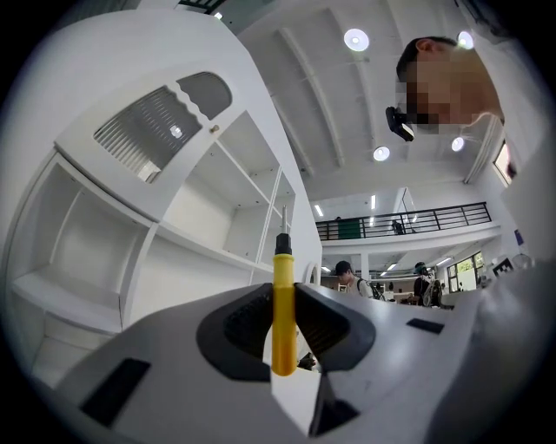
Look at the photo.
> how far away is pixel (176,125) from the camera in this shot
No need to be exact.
25 centimetres
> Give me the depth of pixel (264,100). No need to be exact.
122 centimetres
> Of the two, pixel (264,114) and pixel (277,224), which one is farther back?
pixel (264,114)
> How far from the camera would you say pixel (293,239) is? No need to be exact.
141 centimetres
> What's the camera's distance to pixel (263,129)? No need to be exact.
111 centimetres
